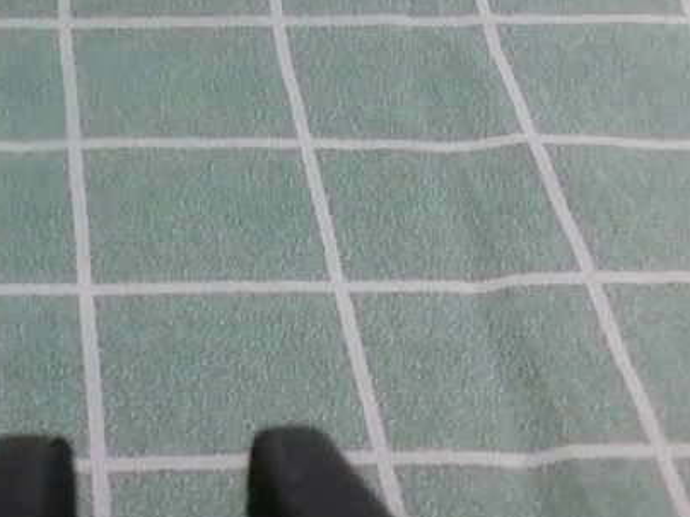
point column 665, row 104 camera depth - 35 centimeters
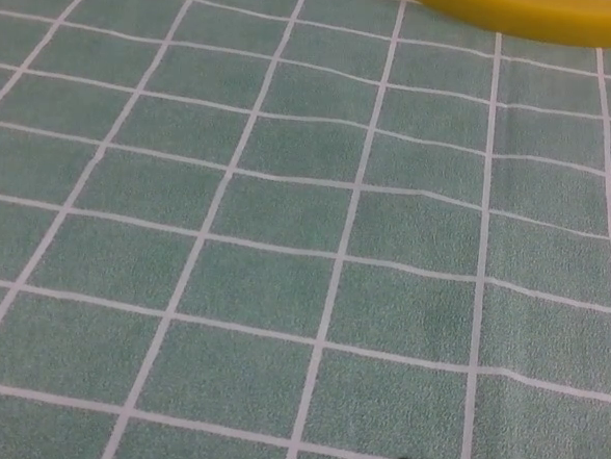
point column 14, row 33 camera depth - 41 centimeters
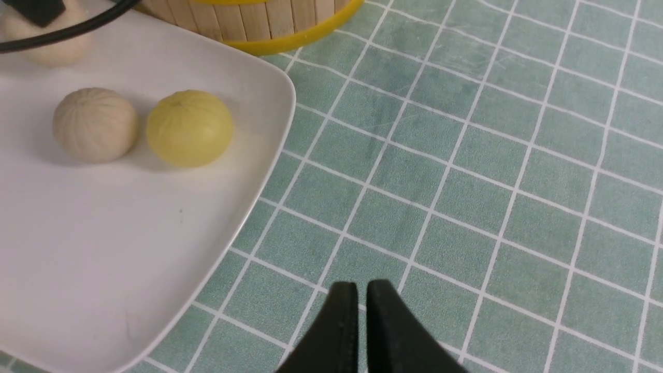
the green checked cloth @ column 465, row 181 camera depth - 33 centimeters
